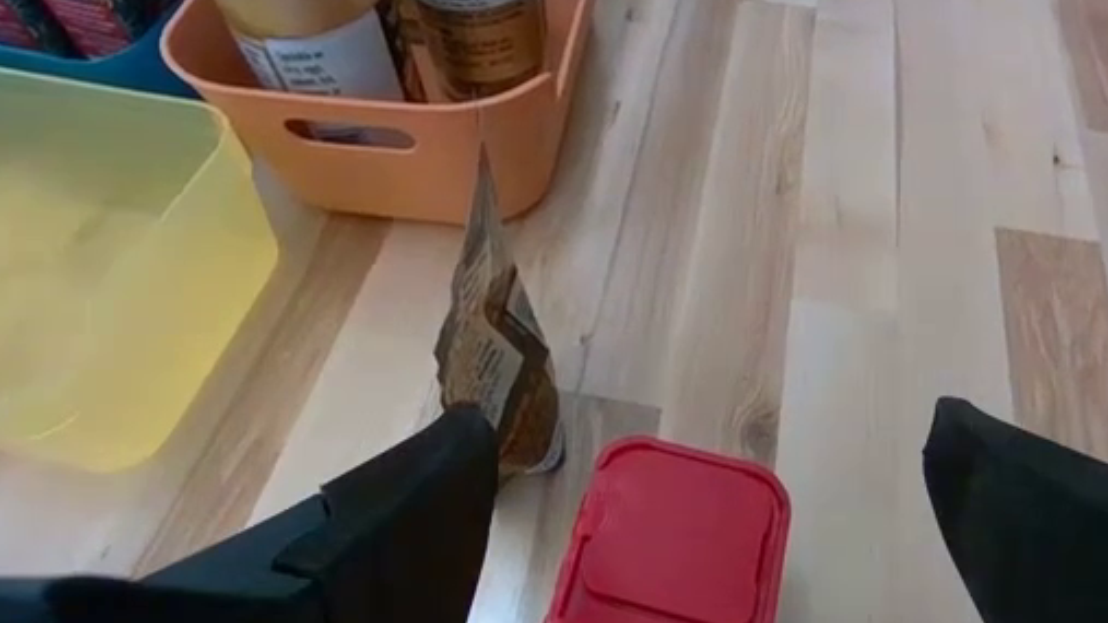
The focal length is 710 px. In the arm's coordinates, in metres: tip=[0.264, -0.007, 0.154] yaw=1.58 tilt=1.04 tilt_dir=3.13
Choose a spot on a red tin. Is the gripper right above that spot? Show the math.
Red tin: pixel (665, 597)
Spot straight below the gripper: (683, 573)
Offset right in the picture: about -0.004 m
Offset up in the picture: about -0.005 m
Picture right, in the arm's axes = (cos(yaw), sin(yaw)) = (cos(1.58), sin(1.58)) = (-0.009, 1.000)
Picture up, in the arm's axes = (-sin(yaw), cos(yaw)) = (-1.000, -0.009)
Move = offset right * picture right + offset up * picture up = -0.004 * (-0.009, 1.000) + (-0.005) * (-1.000, -0.009) = (0.005, -0.004) m
New position = tip + move = (0.264, -0.007) + (0.005, -0.004) = (0.269, -0.011) m
Length of the move = sqrt(0.005^2 + (-0.004)^2) = 0.006 m
Lined up (within 0.02 m)? 0.006 < 0.02, so yes
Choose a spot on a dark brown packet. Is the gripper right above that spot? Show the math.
Dark brown packet: pixel (497, 342)
Spot straight below the gripper: (683, 573)
Offset right in the picture: about -0.052 m
Offset up in the picture: about 0.072 m
Picture right, in the arm's axes = (cos(yaw), sin(yaw)) = (cos(1.58), sin(1.58)) = (-0.009, 1.000)
Picture up, in the arm's axes = (-sin(yaw), cos(yaw)) = (-1.000, -0.009)
Move = offset right * picture right + offset up * picture up = -0.052 * (-0.009, 1.000) + 0.072 * (-1.000, -0.009) = (-0.072, -0.053) m
New position = tip + move = (0.264, -0.007) + (-0.072, -0.053) = (0.192, -0.060) m
Length of the move = sqrt((-0.072)^2 + (-0.053)^2) = 0.089 m
Lined up (within 0.02 m)? 0.089 >= 0.02, so no
